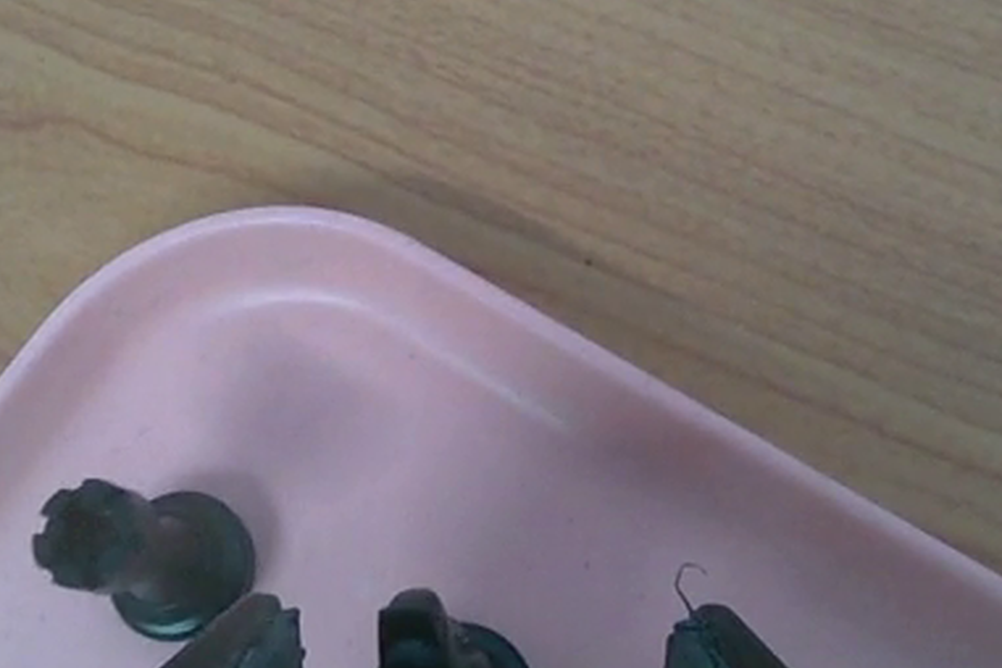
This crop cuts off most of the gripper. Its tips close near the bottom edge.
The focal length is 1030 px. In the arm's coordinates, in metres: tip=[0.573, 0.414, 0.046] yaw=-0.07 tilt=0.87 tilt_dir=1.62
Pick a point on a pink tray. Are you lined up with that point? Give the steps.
Pink tray: pixel (406, 429)
Spot straight below the gripper: (500, 665)
Gap right in the picture ≈ -0.014 m
Gap up in the picture ≈ 0.029 m
Picture right, in the arm's axes = (cos(yaw), sin(yaw)) = (cos(-0.07), sin(-0.07)) = (0.998, -0.070)
Picture up, in the arm's axes = (-sin(yaw), cos(yaw)) = (0.070, 0.998)
Move = gap right * picture right + gap up * picture up = -0.014 * (0.998, -0.070) + 0.029 * (0.070, 0.998) = (-0.012, 0.030) m
Target = tip + move = (0.573, 0.414) + (-0.012, 0.030) = (0.561, 0.444) m
Length of the move = sqrt((-0.012)^2 + 0.030^2) = 0.032 m
Lined up (within 0.02 m)? 0.032 >= 0.02, so no
